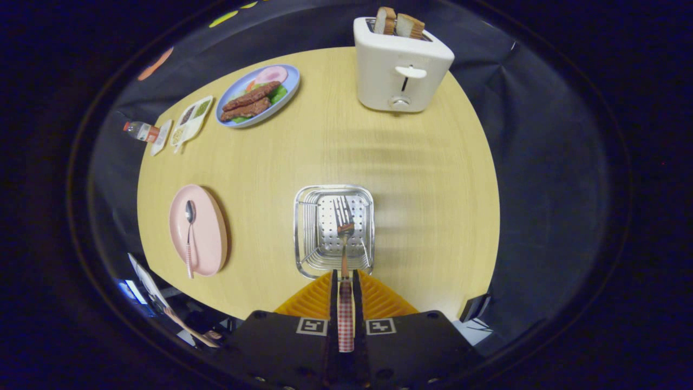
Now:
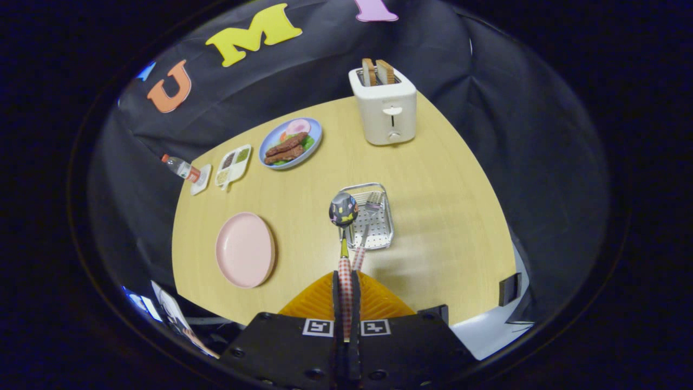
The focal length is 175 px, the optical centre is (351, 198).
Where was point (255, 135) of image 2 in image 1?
[221, 84]
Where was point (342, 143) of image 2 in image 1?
[324, 98]
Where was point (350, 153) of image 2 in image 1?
[331, 113]
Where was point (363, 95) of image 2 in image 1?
[368, 41]
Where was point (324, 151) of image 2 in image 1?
[296, 107]
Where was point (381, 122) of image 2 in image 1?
[388, 82]
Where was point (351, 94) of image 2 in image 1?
[351, 41]
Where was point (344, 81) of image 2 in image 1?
[345, 30]
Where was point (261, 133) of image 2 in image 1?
[227, 82]
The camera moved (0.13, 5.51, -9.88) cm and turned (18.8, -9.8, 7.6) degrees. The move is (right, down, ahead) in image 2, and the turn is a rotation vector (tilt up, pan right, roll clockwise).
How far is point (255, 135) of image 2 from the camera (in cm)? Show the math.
In image 1: (221, 84)
Lens distortion: too large to triangulate
Depth ~ 55.0 cm
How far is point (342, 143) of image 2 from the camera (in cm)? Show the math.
In image 1: (324, 98)
Lens distortion: too large to triangulate
Depth ~ 43.2 cm
